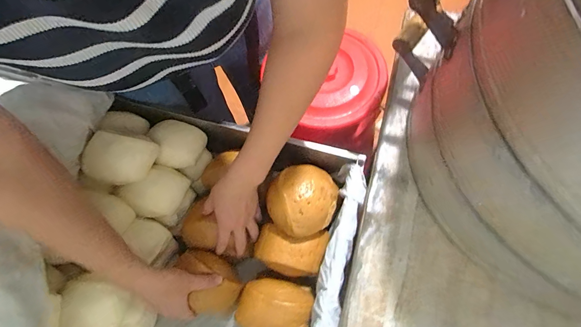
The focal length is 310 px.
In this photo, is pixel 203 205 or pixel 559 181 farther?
pixel 203 205

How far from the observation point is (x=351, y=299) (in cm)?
44.5

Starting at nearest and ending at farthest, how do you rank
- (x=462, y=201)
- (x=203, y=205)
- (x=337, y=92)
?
(x=462, y=201)
(x=203, y=205)
(x=337, y=92)

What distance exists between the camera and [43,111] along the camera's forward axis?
0.45 meters

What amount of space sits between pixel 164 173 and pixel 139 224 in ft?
0.31

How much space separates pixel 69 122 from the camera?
46.7 cm

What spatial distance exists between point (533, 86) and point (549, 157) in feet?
0.20

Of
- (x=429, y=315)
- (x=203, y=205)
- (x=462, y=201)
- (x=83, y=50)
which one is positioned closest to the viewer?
(x=83, y=50)

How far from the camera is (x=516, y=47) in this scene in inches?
10.04

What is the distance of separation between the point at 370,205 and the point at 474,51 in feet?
0.84

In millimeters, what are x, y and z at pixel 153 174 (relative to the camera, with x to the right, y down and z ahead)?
(-233, 19, 529)

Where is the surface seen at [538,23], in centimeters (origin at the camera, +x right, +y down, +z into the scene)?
(18.3, -10.3, 23.0)

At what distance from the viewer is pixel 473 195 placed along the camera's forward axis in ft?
1.18

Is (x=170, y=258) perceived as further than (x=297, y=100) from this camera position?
Yes

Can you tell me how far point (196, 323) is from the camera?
55.3 centimetres

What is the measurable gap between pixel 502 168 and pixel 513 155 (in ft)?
0.07

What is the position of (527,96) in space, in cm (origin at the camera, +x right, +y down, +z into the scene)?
(19.1, -5.4, 25.1)

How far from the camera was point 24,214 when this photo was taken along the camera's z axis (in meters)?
0.34

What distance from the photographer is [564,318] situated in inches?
16.24

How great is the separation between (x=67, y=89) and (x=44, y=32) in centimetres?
30.3

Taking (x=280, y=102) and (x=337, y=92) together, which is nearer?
(x=280, y=102)

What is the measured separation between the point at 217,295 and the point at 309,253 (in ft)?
0.54

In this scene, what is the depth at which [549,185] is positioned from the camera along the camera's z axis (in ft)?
0.85
